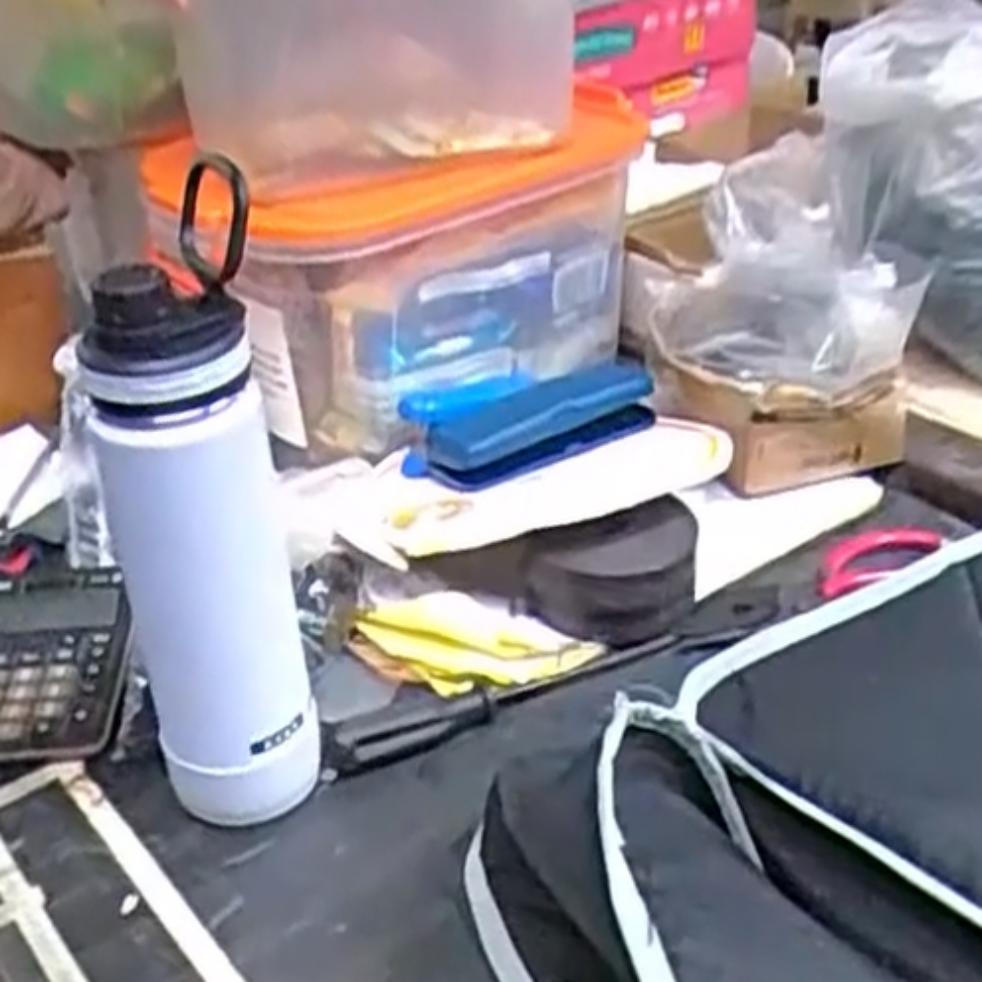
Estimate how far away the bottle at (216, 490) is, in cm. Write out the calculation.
Endpoints: (194, 162), (278, 818)
Actual span: about 29.5 cm
Span in pixels = sqrt((278 - 194)^2 + (818 - 162)^2) = 661 px
Focal length: about 1330 px
Depth = focal length * actual span / span in pixels = 1330 * 29.5 / 661 = 59.4 cm
